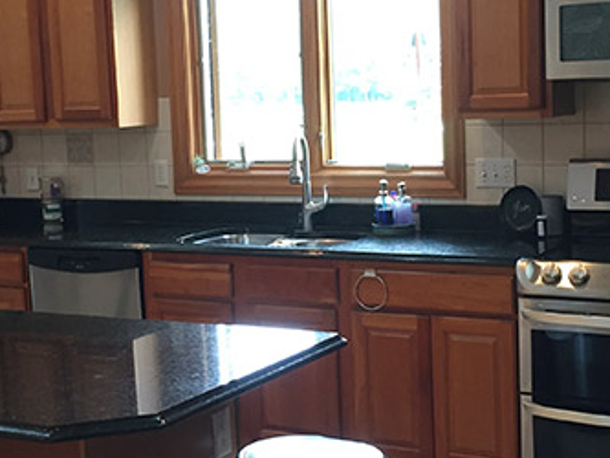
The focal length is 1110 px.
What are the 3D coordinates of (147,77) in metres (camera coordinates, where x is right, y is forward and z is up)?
(-0.69, 4.86, 0.66)

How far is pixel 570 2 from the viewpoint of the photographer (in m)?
3.61

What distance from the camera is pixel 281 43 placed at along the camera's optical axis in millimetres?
4692

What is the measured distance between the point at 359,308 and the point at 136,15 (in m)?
1.73

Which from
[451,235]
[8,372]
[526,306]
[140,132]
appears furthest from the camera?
[140,132]

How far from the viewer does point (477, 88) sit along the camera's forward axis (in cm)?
389

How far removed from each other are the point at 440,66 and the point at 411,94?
188 millimetres

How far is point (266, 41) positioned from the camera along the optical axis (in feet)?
15.5

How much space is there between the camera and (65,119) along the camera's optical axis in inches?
189

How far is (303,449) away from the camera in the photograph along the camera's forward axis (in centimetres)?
262

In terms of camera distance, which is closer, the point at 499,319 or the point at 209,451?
the point at 209,451

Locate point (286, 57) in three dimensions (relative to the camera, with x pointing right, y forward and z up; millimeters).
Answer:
(-78, 4688, 723)

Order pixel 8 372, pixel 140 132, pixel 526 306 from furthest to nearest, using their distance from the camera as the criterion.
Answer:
pixel 140 132 > pixel 526 306 > pixel 8 372

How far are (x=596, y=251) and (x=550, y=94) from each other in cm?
57

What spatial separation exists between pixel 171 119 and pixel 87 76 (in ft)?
1.39

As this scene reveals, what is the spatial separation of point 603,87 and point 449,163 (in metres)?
0.66

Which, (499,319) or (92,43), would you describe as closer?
(499,319)

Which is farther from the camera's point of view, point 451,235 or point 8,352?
point 451,235

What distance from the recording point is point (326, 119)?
4614 mm

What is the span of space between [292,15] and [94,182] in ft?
4.09

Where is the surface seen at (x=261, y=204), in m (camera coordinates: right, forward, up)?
(-0.19, 4.71, 0.11)

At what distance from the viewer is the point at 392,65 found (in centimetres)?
448

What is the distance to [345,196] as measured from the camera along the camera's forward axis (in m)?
4.56
